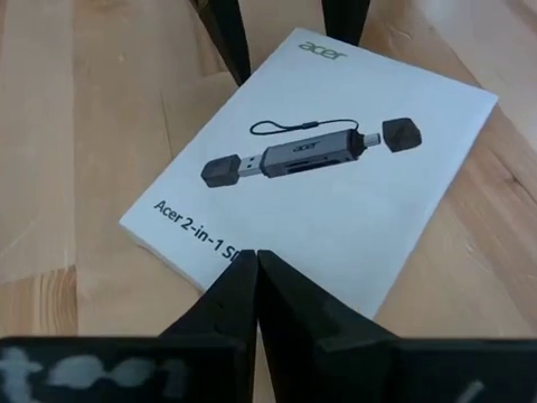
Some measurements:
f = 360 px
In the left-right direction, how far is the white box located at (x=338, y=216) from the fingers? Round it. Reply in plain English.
The off-center distance of the white box located at (x=338, y=216) from the gripper centerline is 3 cm right.
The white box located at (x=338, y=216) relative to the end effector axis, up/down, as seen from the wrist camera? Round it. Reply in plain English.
The end-effector-frame vertical offset from the gripper line to the white box located at (x=338, y=216) comes out to 1 cm up.
